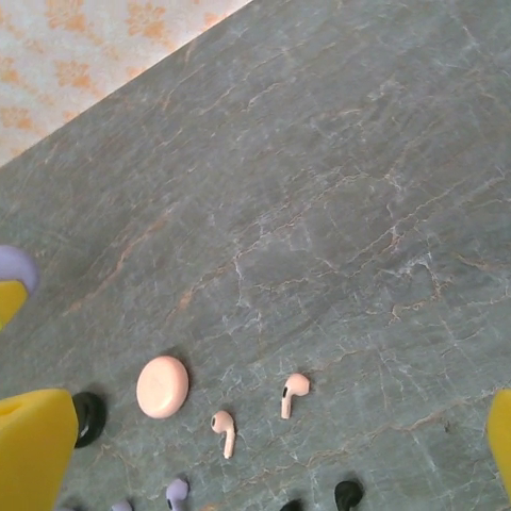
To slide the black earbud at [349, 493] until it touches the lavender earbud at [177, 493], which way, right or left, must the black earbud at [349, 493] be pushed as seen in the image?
Left.

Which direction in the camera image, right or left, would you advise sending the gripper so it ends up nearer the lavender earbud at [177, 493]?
Left.

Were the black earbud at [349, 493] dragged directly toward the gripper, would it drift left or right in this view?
Left.

